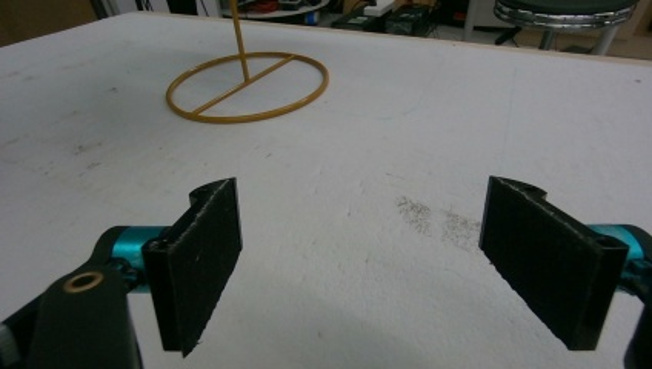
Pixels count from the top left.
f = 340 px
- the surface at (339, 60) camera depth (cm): 37.0
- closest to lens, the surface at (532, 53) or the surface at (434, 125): surface at (434, 125)
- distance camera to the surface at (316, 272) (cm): 15.8
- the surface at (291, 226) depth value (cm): 18.2
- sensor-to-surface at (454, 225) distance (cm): 17.6
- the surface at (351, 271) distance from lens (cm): 15.8
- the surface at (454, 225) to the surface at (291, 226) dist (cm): 8.7
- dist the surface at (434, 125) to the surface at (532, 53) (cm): 20.2
